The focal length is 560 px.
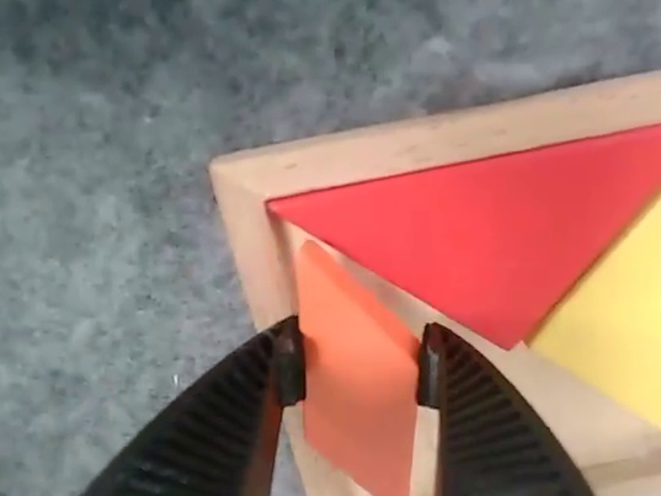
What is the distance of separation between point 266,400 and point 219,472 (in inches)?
0.73

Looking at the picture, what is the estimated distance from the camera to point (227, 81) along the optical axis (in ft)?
0.386

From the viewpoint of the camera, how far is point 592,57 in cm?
12.0

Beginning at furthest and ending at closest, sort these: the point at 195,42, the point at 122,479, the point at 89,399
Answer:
the point at 89,399
the point at 195,42
the point at 122,479

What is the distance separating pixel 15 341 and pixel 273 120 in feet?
0.272

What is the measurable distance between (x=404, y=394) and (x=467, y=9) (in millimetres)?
82

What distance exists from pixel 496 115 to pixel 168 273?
0.271 feet

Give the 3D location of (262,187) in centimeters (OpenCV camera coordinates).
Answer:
(-1.4, -1.3, 11.8)

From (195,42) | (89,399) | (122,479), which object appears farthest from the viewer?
(89,399)

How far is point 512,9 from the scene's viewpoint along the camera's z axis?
11.6 cm

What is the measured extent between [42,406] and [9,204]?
54mm

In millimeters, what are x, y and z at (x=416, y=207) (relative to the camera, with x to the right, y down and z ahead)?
(19, -9, 122)

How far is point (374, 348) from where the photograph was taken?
0.117m

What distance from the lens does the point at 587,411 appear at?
0.157 meters

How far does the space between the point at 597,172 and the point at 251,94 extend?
77 mm

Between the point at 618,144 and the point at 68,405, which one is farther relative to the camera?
the point at 68,405

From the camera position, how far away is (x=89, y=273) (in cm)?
13.2

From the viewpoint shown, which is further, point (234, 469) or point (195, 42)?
point (195, 42)

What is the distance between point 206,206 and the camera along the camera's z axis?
0.128m

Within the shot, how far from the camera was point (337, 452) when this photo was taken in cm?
13.4

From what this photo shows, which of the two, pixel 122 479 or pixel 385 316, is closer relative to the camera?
pixel 122 479

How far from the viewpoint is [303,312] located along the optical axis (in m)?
0.120

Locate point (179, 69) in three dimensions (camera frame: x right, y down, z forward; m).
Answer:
(-0.031, -0.037, 0.116)
